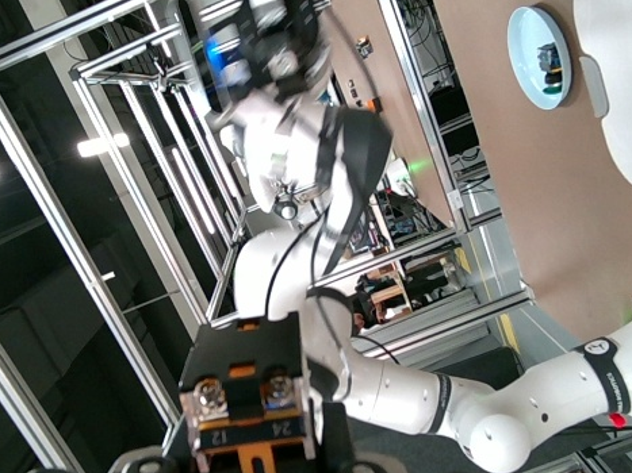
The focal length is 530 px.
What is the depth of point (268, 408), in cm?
12.6
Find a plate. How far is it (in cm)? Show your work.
Pixel: (539, 54)
Edge pixels: (527, 7), (552, 108)
Span in the image = sqrt((552 - 527)^2 + (108 - 7)^2) = 104 px
True span ≈ 17.7 cm
Distance from the camera = focal length * true span / span in the image = 530 * 17.7 / 104 = 90.2 cm
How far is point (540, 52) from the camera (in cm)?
88.2
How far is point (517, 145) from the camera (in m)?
1.21
